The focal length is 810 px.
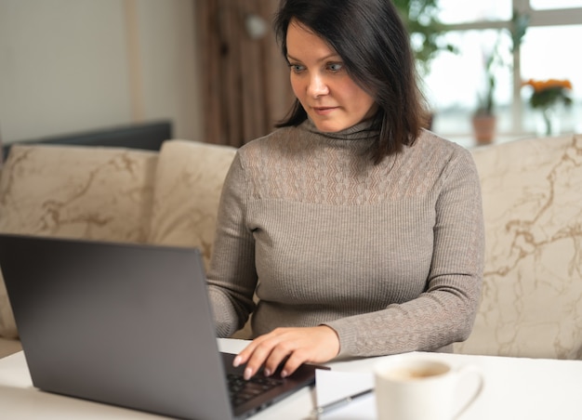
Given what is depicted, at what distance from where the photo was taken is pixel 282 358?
104 centimetres

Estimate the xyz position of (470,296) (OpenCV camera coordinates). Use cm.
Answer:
(29, 14, 129)

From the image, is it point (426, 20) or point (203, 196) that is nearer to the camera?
point (203, 196)

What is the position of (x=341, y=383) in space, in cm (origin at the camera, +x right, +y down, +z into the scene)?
(6, 22, 102)

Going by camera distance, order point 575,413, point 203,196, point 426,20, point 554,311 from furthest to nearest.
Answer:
point 426,20
point 203,196
point 554,311
point 575,413

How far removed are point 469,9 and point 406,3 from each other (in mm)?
530

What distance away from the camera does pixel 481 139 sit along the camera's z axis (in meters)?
4.26

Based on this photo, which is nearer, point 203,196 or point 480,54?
point 203,196

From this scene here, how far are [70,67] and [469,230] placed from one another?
275 centimetres

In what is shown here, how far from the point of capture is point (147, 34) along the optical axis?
4.16 metres

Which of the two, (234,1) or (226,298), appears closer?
(226,298)

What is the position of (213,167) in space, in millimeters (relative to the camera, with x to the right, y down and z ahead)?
(-195, -106, 2027)

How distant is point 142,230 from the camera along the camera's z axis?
2.18 metres

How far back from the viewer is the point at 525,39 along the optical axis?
4.32 meters

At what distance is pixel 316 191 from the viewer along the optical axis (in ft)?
4.72

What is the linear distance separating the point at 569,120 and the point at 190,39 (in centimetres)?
212

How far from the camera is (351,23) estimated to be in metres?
1.34

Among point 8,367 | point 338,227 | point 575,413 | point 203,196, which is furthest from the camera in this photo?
point 203,196

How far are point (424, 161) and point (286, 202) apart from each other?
0.25 metres

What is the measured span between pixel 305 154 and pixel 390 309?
0.38m

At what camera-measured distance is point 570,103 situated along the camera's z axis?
4.02 m

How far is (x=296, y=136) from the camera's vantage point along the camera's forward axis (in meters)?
1.52

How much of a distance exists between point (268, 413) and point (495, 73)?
370 cm
